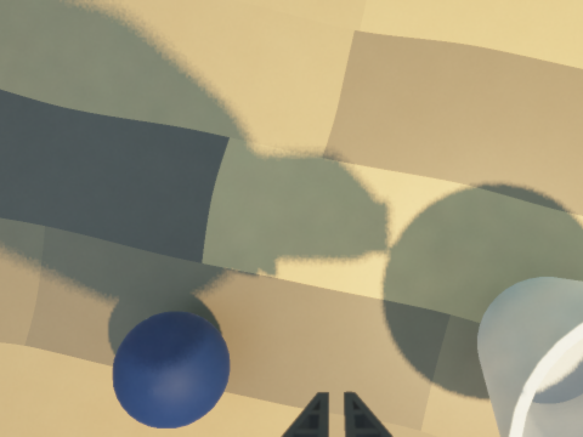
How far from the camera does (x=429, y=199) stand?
0.20 m

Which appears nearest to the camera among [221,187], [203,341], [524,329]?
[524,329]

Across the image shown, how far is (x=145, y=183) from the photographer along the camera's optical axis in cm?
21.4

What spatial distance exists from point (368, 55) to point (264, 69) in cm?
4.2

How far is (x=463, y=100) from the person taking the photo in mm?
195

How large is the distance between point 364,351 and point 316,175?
7.6 cm

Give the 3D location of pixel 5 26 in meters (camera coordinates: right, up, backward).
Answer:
(-0.116, 0.078, -0.215)

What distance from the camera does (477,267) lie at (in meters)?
0.20

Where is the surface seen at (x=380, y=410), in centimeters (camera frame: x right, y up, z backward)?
(3.7, -8.1, -21.0)

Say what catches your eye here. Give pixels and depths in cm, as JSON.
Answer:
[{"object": "ball", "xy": [170, 369], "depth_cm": 17.6}]

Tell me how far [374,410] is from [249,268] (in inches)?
3.12

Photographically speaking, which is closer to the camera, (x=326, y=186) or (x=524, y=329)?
(x=524, y=329)

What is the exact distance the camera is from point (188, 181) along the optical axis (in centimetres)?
21.2

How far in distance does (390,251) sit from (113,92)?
13.0 cm

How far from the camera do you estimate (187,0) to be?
0.20 m

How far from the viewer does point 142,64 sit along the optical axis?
0.688 ft

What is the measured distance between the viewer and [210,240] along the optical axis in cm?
21.3
